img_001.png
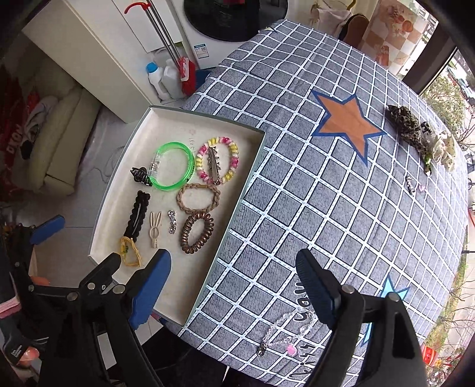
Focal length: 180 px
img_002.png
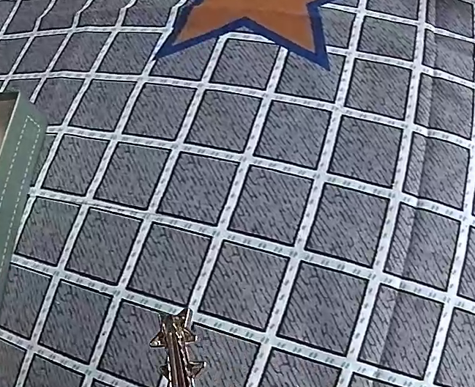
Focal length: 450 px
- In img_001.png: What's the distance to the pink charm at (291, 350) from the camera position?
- Roughly 8.2 inches
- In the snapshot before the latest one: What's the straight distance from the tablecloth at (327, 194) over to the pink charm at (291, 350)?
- Roughly 10.0 inches
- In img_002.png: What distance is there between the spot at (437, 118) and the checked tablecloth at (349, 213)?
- Roughly 3.2 inches
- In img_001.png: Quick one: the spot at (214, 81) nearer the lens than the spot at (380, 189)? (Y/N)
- N
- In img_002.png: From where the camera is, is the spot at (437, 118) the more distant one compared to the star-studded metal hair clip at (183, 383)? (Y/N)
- Y
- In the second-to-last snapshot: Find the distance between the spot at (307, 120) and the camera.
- Roughly 10.4 inches
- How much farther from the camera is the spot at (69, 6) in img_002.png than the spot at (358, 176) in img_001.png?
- 3.6 inches
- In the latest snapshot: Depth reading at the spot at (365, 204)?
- Roughly 8.8 inches
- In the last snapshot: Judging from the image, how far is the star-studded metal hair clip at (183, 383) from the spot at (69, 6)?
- Roughly 12.5 inches
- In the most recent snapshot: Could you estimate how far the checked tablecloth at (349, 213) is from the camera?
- Roughly 8.7 inches
